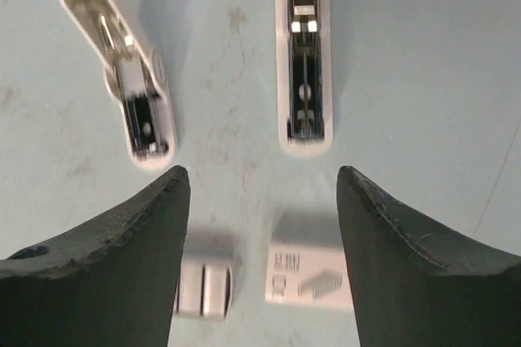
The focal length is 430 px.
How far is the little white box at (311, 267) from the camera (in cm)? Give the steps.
Actual size ≈ 3.1 cm
Endpoints: (308, 305), (313, 246)
Size in pixels = √((313 − 308)² + (305 − 246)²) = 59 px
Distance = focal length × actual size / size in pixels = 430 × 3.1 / 59 = 22.6 cm
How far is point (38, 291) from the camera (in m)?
0.052
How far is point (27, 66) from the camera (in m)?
0.248
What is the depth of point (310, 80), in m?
0.215
